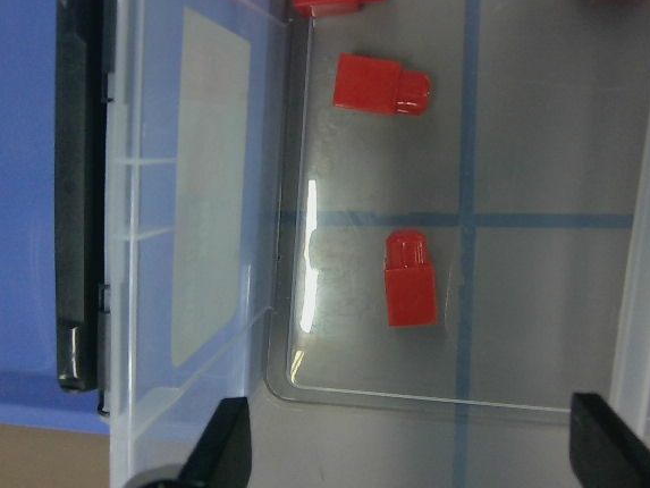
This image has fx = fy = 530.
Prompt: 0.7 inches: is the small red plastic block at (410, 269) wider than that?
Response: yes

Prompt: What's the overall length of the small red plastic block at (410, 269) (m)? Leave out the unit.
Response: 0.060

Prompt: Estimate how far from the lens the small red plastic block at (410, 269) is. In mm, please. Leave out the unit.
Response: 327

